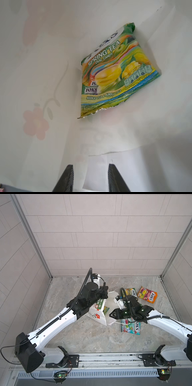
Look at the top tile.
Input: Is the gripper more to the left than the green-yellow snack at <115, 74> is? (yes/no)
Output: yes
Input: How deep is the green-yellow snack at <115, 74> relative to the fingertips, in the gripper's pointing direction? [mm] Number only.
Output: 140
